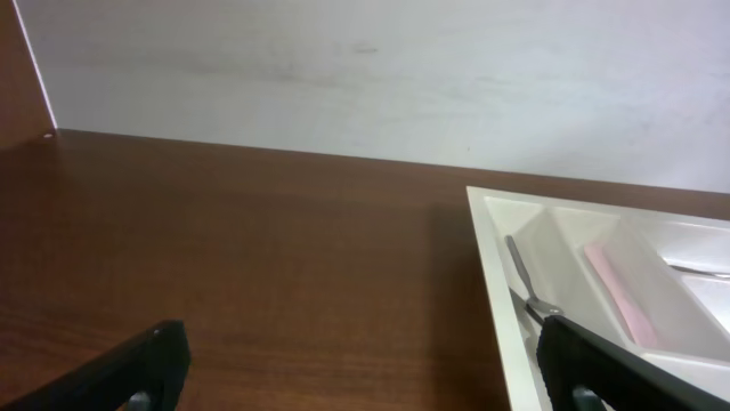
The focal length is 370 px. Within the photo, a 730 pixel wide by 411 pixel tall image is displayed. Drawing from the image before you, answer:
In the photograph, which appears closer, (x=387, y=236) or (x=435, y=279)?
(x=435, y=279)

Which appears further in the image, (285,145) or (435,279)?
(285,145)

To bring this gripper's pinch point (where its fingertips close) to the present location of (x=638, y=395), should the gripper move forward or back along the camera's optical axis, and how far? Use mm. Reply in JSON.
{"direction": "back", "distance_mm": 33}

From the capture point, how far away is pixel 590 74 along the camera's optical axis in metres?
0.542

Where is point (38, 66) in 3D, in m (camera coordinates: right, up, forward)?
(-0.522, 0.222, 0.583)

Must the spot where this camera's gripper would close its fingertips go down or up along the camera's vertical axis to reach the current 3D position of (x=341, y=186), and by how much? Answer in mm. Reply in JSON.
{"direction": "up", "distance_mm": 62}

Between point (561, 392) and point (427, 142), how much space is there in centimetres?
54.2

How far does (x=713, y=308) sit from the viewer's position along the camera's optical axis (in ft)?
1.176

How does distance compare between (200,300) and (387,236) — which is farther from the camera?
(387,236)

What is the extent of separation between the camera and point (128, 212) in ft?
1.415

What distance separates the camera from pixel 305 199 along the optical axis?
0.489 m

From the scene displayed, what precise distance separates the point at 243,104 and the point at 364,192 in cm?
25.2

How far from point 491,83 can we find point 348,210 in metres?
0.295

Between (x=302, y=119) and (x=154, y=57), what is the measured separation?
242mm

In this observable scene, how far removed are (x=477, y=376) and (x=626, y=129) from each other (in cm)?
50.6

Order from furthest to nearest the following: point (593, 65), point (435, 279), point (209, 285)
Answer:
1. point (593, 65)
2. point (435, 279)
3. point (209, 285)

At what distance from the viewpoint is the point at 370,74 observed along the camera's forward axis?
0.559 metres

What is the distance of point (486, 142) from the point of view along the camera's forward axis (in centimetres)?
59.9

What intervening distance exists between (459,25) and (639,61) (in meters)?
0.267

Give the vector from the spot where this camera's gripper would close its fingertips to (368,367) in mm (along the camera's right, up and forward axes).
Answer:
(3, -88, 184)

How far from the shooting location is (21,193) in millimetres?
450

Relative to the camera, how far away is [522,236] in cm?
43.8

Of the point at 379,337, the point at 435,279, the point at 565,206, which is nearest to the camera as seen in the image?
the point at 379,337

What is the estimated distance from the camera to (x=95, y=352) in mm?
271

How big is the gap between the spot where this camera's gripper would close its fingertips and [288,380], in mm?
200

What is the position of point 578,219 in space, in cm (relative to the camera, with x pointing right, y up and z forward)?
(24.6, -1.5, 42.7)

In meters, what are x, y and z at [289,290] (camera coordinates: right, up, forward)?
(-0.072, -0.078, 0.343)
